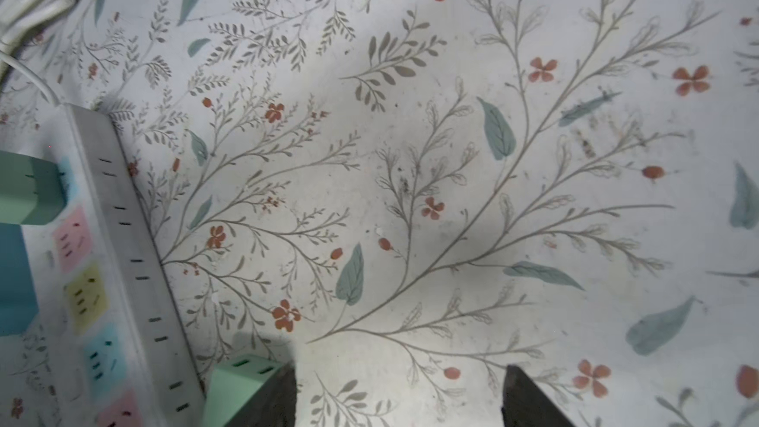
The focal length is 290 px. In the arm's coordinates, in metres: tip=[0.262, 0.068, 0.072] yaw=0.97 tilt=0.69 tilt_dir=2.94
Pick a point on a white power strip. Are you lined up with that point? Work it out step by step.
White power strip: at (131, 399)
Going straight down, the gripper lands at: (432, 337)
Offset right in the image: about -0.174 m
Offset up in the image: about -0.037 m
Image right, in the arm's axes = (cos(yaw), sin(yaw)) = (cos(0.97), sin(0.97)) = (0.565, 0.825)
Image up, in the arm's axes = (-sin(yaw), cos(yaw)) = (-0.825, 0.565)
Move = offset right * image right + offset up * image up = -0.174 * (0.565, 0.825) + (-0.037) * (-0.825, 0.565) = (-0.068, -0.164) m
New position = tip + move = (0.262, 0.068) + (-0.068, -0.164) = (0.194, -0.096) m
Length of the move = sqrt((-0.068)^2 + (-0.164)^2) = 0.178 m
Lined up (within 0.02 m)? 0.178 >= 0.02, so no
